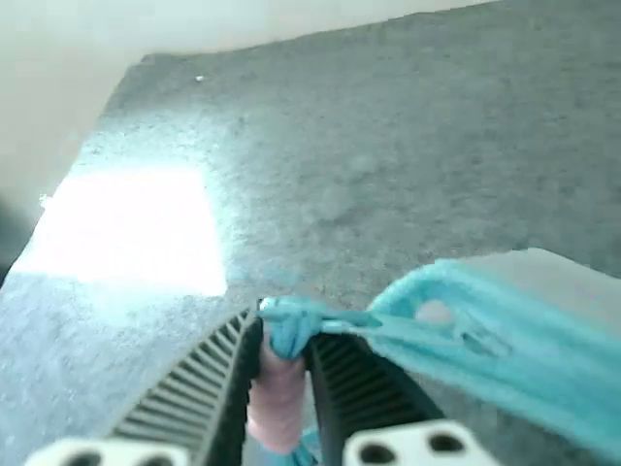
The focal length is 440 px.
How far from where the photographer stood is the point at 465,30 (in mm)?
372

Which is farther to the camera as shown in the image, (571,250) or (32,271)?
(32,271)

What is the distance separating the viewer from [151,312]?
1.060ft

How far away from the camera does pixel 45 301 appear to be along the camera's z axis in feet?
1.187

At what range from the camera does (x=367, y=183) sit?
320 mm

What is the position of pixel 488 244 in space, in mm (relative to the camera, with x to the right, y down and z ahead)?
(111, 4, 272)

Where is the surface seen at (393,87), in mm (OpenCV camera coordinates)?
(70, -124, 364)

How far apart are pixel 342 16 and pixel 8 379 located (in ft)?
1.487

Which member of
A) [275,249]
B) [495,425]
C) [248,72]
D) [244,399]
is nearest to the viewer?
[244,399]

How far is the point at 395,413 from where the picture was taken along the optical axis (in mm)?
84

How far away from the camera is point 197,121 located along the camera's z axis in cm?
41.8

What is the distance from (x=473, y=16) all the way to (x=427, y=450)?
1.313ft

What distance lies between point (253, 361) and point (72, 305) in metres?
0.296

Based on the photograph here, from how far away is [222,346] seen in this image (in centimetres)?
10.5

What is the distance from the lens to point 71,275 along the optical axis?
14.39 inches

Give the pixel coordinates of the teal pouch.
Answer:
(485, 325)

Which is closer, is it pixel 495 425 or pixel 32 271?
pixel 495 425

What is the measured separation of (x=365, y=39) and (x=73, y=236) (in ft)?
1.043
